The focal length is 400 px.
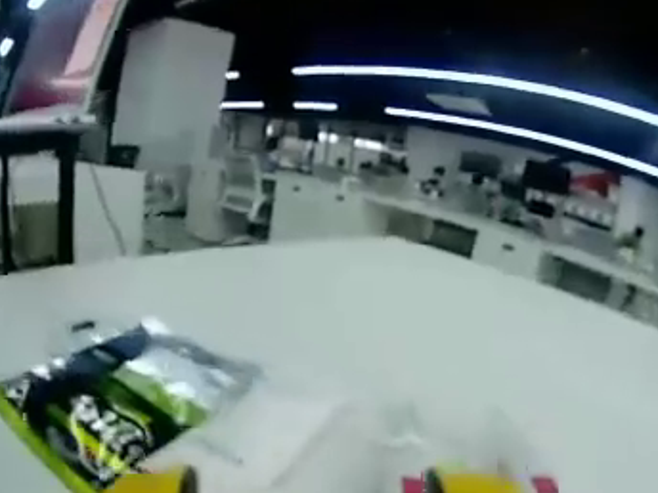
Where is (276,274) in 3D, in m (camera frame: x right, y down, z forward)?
(-0.069, 0.036, 0.526)

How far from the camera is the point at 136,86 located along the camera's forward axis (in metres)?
4.210

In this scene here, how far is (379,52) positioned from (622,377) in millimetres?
5087

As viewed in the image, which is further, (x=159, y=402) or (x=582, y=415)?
(x=582, y=415)

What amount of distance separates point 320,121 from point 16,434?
5463mm

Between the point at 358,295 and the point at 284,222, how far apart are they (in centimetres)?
265.2

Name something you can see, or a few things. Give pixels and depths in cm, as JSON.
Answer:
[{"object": "screen", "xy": [77, 46], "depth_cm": 49.8}, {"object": "green sachet", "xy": [113, 396], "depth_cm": 20.6}]

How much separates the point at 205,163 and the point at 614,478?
383.2cm

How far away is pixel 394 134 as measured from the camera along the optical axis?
17.094 feet

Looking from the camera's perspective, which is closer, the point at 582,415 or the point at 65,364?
the point at 65,364

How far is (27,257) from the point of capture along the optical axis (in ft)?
4.978

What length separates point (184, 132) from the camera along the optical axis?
14.661 feet

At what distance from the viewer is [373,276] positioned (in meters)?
0.604

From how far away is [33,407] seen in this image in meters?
0.174

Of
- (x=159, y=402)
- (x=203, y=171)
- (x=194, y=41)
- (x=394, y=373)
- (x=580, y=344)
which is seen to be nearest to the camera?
(x=159, y=402)

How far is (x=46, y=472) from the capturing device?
134 millimetres

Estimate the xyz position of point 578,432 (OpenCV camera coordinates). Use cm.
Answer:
(20.2, 14.0, 24.9)

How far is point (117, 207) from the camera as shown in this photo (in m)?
1.855
